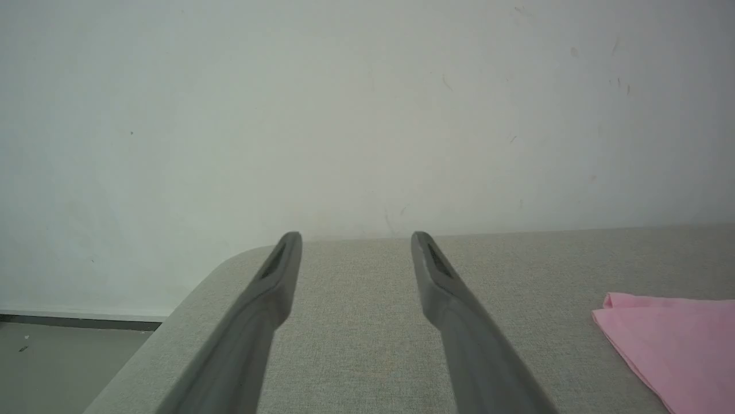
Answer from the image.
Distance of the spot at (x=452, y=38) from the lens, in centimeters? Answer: 44.5 centimeters.
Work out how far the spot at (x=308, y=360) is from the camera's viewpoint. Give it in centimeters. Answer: 26.5 centimeters.
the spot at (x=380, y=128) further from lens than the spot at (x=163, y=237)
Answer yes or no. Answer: No.
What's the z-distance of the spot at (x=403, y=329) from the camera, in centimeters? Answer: 27.6 centimeters.
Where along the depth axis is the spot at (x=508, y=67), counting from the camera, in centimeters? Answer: 45.4 centimeters.
